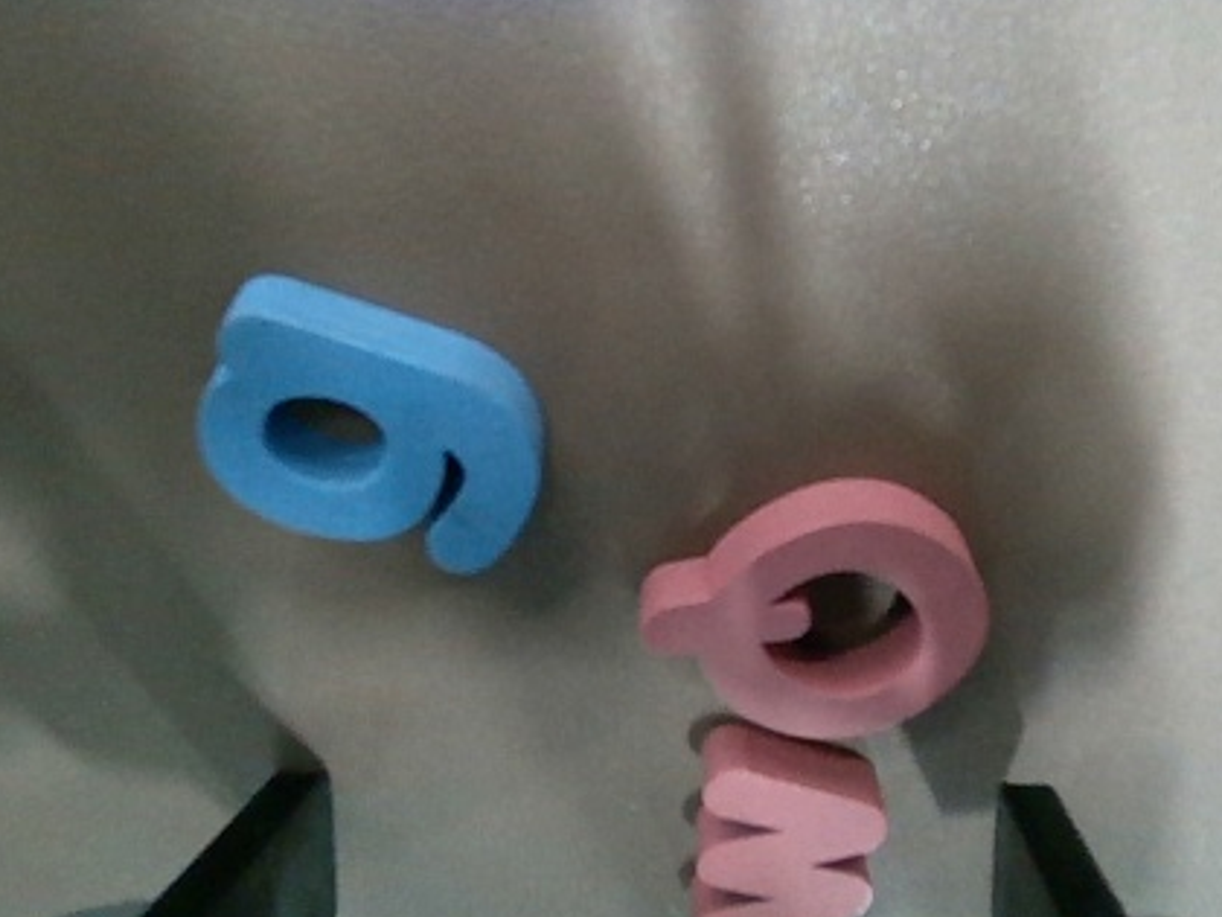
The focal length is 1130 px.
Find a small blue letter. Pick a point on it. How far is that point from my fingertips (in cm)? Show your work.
Where the fingertips would meet: at (665, 837), depth ≈ 16.4 cm
Small blue letter: at (356, 420), depth ≈ 11.3 cm
Forward = object depth - fingertip depth = 11.3 - 16.4 = -5.1 cm
Right of the fingertips ≈ -2.8 cm
Down from the fingertips ≈ -6.1 cm
Total distance = √(forward² + right² + down²) = √((-5.1)² + (-2.8)² + (-6.1)²) = 8.4 cm
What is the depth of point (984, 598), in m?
0.12
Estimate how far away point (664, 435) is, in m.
0.12
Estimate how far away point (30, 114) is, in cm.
9.8
